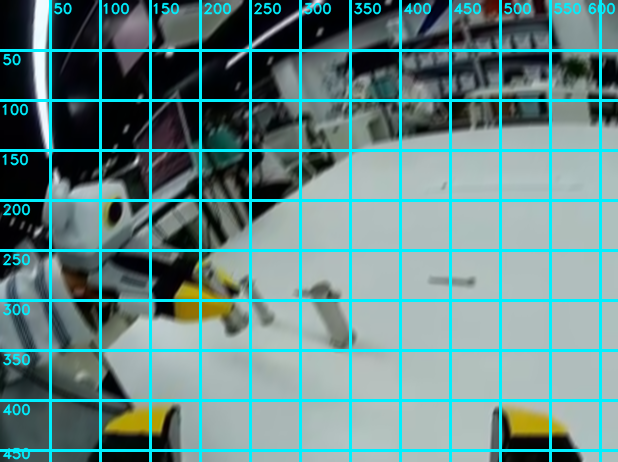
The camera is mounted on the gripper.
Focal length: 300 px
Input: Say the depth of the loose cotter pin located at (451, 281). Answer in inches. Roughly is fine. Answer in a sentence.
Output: The loose cotter pin located at (451, 281) sits about 11 in away.
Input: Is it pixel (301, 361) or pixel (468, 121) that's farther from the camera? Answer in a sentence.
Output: Pixel (468, 121) is deeper.
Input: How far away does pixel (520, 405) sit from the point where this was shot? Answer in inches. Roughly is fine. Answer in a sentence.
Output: It's roughly 6 in from the lens.
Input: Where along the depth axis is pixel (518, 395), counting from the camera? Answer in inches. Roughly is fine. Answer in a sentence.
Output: The camera is 6 in from pixel (518, 395).
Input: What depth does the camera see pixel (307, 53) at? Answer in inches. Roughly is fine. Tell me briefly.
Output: Close to 222 in.
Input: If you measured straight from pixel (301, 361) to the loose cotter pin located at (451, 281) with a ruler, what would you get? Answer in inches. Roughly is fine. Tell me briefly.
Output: Best guess: 7 in.
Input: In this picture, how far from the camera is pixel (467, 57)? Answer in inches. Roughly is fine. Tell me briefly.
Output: About 151 in from the camera.
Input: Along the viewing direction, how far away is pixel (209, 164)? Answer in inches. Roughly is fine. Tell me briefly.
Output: Roughly 77 in from the viewpoint.
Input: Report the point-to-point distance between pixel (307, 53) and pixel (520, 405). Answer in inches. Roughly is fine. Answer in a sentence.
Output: They're about 265 in apart.
